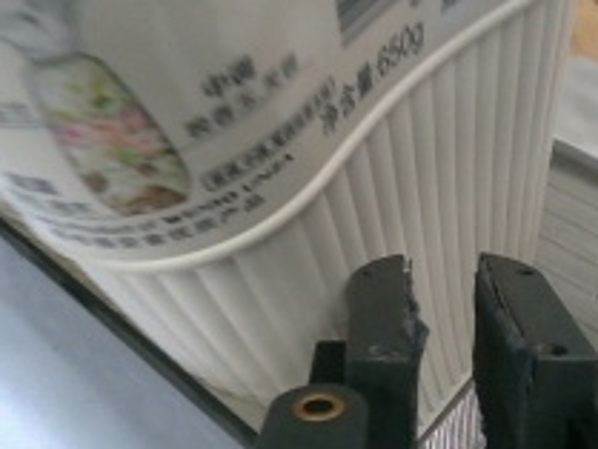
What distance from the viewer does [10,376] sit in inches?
8.46

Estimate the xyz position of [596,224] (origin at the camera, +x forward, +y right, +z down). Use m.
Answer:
(0.195, 0.099, 0.000)

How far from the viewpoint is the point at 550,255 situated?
0.19 meters

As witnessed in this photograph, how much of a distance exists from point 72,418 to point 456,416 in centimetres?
11.8

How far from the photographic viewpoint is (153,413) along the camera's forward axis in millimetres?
195

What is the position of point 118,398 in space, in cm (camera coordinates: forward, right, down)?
(20.0, -5.5, 5.5)

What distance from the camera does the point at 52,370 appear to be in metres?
0.21

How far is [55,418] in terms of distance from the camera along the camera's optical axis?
7.93 inches

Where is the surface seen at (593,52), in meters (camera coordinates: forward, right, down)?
(0.182, 0.090, -0.053)

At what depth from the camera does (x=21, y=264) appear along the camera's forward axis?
24.2cm

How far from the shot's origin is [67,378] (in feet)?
0.69

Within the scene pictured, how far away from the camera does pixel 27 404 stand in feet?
0.68

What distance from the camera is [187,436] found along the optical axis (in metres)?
0.19
